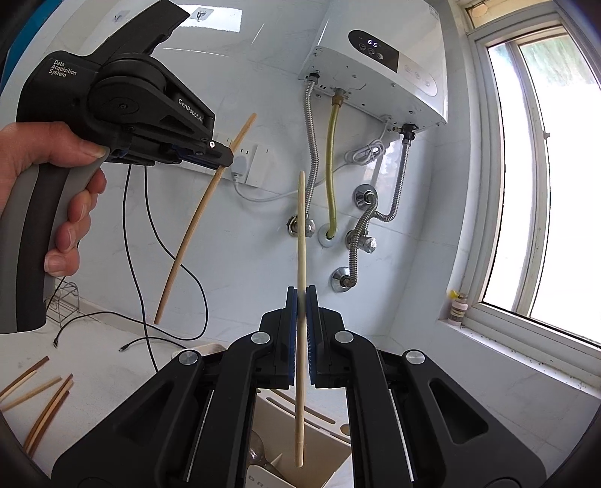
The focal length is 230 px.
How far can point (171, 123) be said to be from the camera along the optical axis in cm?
10.7

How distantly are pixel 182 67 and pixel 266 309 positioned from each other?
1.999ft

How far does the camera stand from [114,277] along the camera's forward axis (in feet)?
1.296

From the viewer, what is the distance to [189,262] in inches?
17.51

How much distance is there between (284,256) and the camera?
1.635 ft

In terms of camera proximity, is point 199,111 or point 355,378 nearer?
point 355,378

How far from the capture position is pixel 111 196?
1.233 feet

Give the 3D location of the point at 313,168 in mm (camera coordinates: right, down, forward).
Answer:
(31, -142, 460)

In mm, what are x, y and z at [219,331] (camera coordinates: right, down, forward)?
(-181, 215, 477)

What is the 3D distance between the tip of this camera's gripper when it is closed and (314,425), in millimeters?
143

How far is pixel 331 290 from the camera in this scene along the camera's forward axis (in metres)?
0.539

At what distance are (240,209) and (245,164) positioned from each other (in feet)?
0.302

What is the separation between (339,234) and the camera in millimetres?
526

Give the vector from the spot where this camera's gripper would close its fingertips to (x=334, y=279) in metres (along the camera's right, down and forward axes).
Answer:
(0.083, 0.061, 0.401)

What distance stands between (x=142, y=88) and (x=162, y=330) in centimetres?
52.3

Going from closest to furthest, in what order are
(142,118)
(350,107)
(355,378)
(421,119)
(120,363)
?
(355,378)
(142,118)
(120,363)
(421,119)
(350,107)

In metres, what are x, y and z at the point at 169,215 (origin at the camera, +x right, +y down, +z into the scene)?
(-0.266, -0.046, 0.421)

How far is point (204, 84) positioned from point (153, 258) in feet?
1.313

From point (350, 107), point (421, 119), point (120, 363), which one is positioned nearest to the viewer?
point (120, 363)

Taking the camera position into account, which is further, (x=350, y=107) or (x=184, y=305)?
(x=350, y=107)

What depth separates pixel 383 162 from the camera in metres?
0.537

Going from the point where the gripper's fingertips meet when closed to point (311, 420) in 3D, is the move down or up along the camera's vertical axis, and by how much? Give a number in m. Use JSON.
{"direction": "down", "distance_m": 0.136}

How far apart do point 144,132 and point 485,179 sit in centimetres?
70.1

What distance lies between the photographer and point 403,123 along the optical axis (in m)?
0.484

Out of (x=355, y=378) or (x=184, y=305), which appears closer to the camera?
(x=355, y=378)

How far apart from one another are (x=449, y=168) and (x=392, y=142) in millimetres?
185

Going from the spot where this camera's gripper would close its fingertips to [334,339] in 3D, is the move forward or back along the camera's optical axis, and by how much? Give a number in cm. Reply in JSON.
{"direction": "back", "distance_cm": 5.3}
